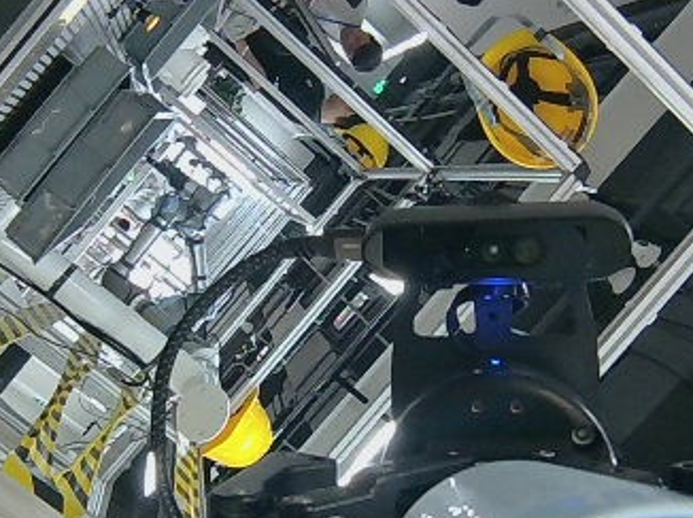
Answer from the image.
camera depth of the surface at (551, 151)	190.2 centimeters.
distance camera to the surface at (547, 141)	189.5 centimeters.
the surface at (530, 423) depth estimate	30.1 centimeters.
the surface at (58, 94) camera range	206.6 centimeters.
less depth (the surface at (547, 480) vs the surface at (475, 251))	The surface at (547, 480).
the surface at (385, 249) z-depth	33.1 centimeters.
